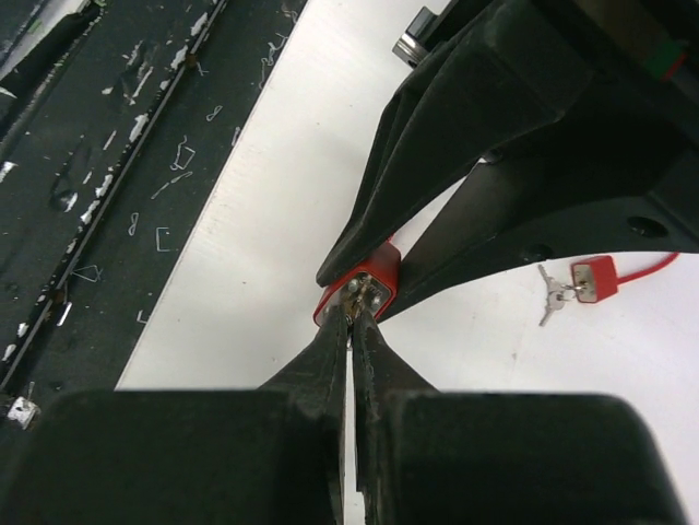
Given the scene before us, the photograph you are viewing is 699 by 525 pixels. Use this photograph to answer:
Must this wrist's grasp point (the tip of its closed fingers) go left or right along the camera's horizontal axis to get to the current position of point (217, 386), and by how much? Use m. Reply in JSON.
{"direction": "left", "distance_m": 0.070}

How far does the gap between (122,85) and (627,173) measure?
0.227 metres

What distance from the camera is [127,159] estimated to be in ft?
0.719

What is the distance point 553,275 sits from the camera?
0.339 m

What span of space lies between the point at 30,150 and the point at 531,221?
216mm

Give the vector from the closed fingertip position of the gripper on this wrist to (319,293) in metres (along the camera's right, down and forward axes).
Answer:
(-0.019, -0.003, 0.102)

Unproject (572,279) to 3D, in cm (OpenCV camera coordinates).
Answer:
(17.9, 1.0, 34.7)

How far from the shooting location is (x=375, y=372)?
0.089 meters

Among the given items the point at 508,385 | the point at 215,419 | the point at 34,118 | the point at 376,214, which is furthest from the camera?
the point at 508,385

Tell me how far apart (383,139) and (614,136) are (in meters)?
0.082

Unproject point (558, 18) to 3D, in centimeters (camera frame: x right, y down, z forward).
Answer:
(3.5, -4.2, 7.2)

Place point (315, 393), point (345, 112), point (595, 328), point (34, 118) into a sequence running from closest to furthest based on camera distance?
point (315, 393), point (34, 118), point (345, 112), point (595, 328)

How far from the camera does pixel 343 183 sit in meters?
0.266

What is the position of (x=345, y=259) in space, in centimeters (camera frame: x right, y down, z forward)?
(-0.3, -0.3, 15.1)

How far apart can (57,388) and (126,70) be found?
162mm

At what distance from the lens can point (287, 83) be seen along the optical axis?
25.5 centimetres

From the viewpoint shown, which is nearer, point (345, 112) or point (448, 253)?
point (448, 253)

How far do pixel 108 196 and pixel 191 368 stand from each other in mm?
97

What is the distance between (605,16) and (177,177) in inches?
8.59

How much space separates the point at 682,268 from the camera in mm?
421

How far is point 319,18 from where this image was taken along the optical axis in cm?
27.0

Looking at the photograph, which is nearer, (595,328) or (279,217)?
(279,217)

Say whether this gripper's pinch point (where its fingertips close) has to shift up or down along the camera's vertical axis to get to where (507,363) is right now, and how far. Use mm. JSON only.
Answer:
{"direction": "down", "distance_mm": 51}

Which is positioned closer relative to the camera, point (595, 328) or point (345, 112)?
point (345, 112)

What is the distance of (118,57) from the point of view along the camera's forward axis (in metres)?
0.215

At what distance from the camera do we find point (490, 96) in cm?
8.0

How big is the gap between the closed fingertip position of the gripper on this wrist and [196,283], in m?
0.109
